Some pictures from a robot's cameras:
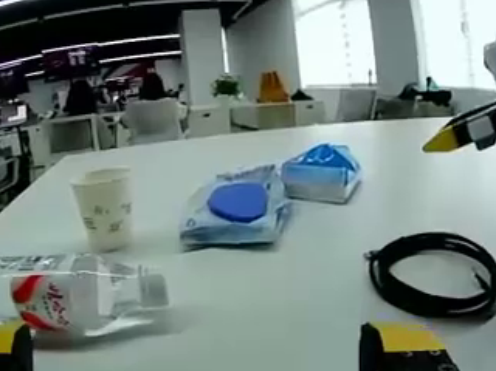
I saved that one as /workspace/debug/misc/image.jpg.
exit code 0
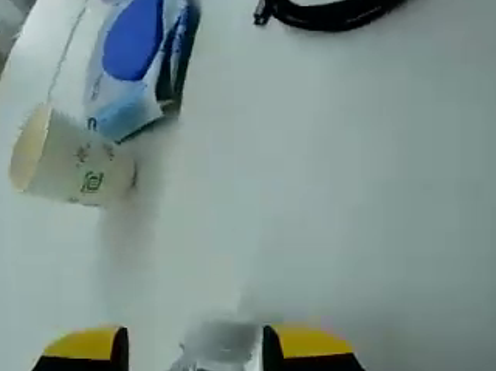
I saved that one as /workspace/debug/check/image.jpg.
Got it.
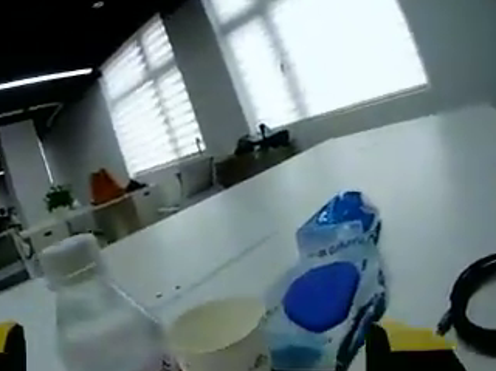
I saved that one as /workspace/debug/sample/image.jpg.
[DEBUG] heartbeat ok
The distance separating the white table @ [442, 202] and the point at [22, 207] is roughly 5.88 meters.
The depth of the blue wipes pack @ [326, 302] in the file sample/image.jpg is 0.32 meters.
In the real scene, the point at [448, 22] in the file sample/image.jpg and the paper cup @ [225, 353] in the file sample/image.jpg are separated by 2.53 meters, point to point.
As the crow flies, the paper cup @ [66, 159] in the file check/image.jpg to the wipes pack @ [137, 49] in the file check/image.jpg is 0.14 meters.
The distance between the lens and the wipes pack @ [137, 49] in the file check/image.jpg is 0.27 meters.
